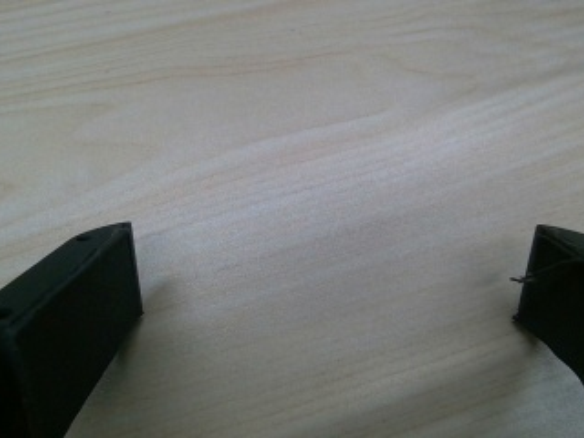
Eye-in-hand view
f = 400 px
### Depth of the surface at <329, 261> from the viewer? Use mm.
Approx. 109 mm

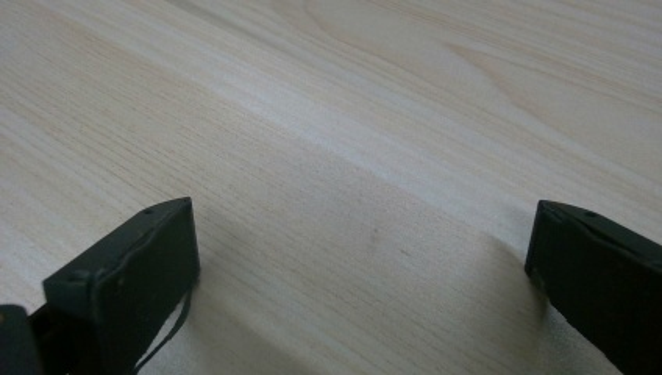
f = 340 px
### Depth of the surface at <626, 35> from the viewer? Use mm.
Approx. 142 mm

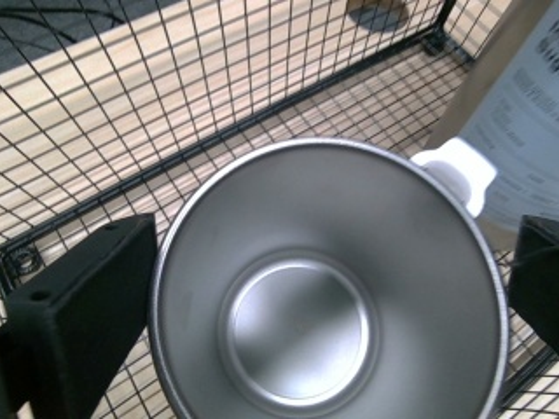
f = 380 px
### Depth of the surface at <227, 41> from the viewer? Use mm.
Approx. 273 mm

